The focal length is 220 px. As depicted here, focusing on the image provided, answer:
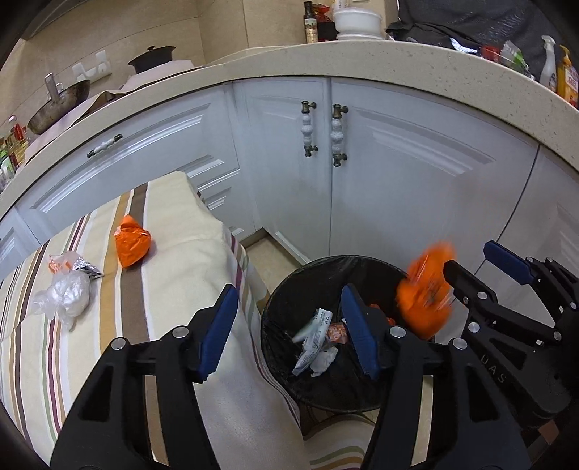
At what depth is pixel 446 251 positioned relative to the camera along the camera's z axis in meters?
0.18

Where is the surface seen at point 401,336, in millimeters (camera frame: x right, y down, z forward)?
(43, 39, 72)

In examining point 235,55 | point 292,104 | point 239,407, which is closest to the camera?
point 239,407

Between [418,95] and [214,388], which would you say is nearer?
[214,388]

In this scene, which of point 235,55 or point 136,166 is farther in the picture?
point 235,55

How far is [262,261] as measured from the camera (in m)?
0.96

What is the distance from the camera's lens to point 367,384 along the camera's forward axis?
10.39 inches

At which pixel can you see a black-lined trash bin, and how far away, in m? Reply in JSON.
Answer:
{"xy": [290, 296], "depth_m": 0.376}

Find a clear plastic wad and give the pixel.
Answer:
(69,295)

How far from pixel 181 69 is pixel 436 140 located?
2.472 feet

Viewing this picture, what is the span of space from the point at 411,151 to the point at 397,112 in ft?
0.20

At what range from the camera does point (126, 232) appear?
176mm

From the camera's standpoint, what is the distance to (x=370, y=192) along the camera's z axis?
1.279ft

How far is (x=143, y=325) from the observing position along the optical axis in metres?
0.14

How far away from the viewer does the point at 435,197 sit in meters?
0.28

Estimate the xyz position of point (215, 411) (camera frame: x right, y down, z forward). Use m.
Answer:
(-0.046, 0.108, 0.098)

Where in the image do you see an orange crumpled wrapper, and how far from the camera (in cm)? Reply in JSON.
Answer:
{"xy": [131, 244], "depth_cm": 17.3}

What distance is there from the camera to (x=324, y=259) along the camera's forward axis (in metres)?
0.39

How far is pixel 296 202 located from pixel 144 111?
0.52 m

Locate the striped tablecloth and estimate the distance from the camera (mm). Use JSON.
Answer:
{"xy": [173, 275], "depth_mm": 178}

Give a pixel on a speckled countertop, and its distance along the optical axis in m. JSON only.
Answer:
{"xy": [398, 58], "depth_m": 0.183}

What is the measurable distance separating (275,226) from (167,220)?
628 millimetres
